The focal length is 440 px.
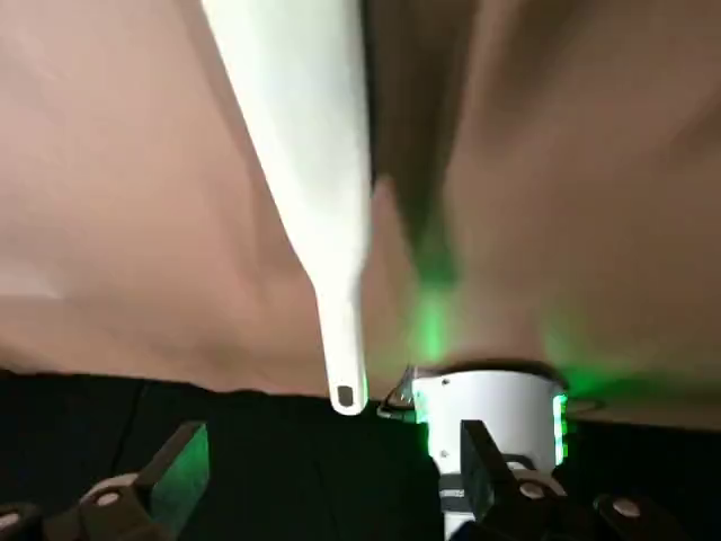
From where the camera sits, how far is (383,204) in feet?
0.809

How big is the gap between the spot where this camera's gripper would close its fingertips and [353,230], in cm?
7.4

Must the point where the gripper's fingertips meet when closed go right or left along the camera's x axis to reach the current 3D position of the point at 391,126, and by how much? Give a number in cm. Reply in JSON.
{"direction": "right", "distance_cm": 2.2}

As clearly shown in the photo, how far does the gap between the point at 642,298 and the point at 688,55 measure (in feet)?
0.694

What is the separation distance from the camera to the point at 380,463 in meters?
0.651

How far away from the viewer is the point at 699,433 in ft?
2.298

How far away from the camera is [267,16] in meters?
0.100

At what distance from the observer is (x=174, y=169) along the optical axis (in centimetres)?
23.2

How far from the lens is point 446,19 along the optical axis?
6.00 inches

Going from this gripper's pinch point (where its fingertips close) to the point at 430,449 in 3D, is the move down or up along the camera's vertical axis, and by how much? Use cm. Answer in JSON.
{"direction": "down", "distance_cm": 14.3}

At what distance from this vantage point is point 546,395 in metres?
0.467

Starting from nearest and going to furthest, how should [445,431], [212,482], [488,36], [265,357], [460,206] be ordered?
1. [488,36]
2. [460,206]
3. [445,431]
4. [265,357]
5. [212,482]

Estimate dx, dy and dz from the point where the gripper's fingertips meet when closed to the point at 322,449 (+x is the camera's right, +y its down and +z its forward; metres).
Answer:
(-0.051, 0.212, 0.500)

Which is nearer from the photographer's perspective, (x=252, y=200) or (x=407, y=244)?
(x=252, y=200)

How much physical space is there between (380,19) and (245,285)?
0.243m

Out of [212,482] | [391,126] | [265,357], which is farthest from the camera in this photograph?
[212,482]

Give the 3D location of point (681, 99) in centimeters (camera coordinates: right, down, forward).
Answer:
(12.8, -6.9, 17.4)

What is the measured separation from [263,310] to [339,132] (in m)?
0.286

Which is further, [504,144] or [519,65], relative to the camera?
[504,144]

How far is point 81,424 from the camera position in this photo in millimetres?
655

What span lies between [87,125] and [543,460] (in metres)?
0.469

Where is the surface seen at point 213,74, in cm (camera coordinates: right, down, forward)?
(-6.1, -8.2, 17.9)

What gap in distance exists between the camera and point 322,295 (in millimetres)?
212

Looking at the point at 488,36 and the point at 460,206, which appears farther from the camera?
the point at 460,206

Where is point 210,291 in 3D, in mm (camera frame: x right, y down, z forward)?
(-127, 16, 364)

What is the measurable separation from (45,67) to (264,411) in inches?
22.77

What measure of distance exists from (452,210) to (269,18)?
166mm
